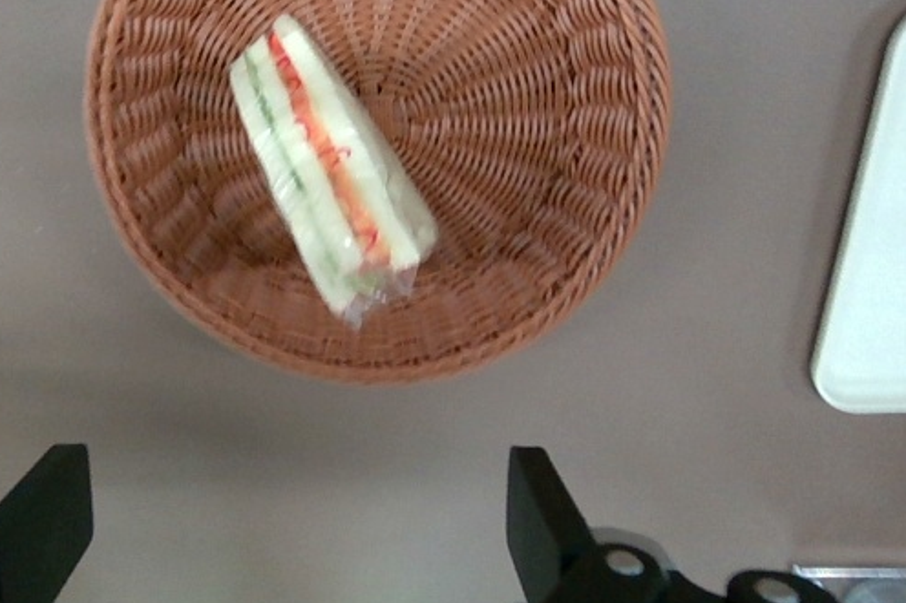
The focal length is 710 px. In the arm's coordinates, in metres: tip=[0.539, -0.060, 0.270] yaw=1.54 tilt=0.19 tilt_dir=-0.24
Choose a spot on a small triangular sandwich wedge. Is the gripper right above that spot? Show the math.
Small triangular sandwich wedge: pixel (326, 165)
Spot straight below the gripper: (341, 222)
Error right in the picture: about -0.008 m
Error up in the picture: about 0.020 m
Picture right, in the arm's axes = (cos(yaw), sin(yaw)) = (cos(1.54), sin(1.54)) = (0.031, 1.000)
Picture up, in the arm's axes = (-sin(yaw), cos(yaw)) = (-1.000, 0.031)
Move = error right * picture right + error up * picture up = -0.008 * (0.031, 1.000) + 0.020 * (-1.000, 0.031) = (-0.020, -0.007) m
Goal = tip + move = (0.539, -0.060) + (-0.020, -0.007) = (0.519, -0.067) m
Length of the move = sqrt((-0.020)^2 + (-0.007)^2) = 0.021 m
Lined up (within 0.02 m)? 0.021 >= 0.02, so no
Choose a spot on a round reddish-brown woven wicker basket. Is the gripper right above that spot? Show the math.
Round reddish-brown woven wicker basket: pixel (537, 17)
Spot straight below the gripper: (341, 222)
Error right in the picture: about 0.101 m
Error up in the picture: about 0.080 m
Picture right, in the arm's axes = (cos(yaw), sin(yaw)) = (cos(1.54), sin(1.54)) = (0.031, 1.000)
Picture up, in the arm's axes = (-sin(yaw), cos(yaw)) = (-1.000, 0.031)
Move = error right * picture right + error up * picture up = 0.101 * (0.031, 1.000) + 0.080 * (-1.000, 0.031) = (-0.077, 0.103) m
Goal = tip + move = (0.539, -0.060) + (-0.077, 0.103) = (0.462, 0.043) m
Length of the move = sqrt((-0.077)^2 + 0.103^2) = 0.129 m
Lined up (within 0.02 m)? 0.129 >= 0.02, so no
